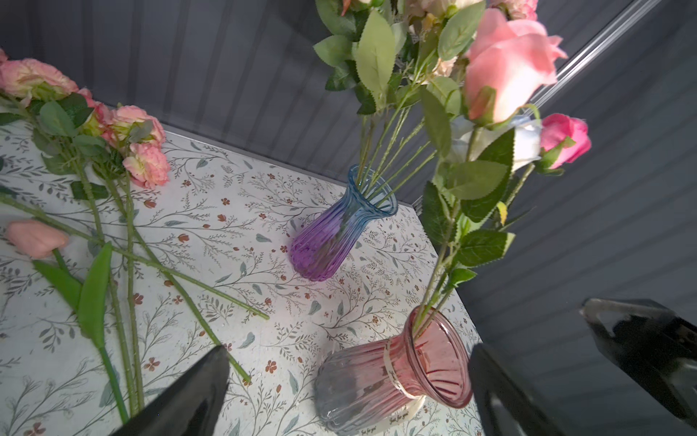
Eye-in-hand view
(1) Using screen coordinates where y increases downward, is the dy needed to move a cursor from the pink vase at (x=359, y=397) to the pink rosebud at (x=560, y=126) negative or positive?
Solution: negative
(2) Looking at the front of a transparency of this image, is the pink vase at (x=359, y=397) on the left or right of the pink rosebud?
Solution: left
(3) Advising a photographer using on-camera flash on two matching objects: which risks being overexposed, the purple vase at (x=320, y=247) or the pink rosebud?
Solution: the pink rosebud
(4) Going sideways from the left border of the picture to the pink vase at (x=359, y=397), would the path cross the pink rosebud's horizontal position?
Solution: no
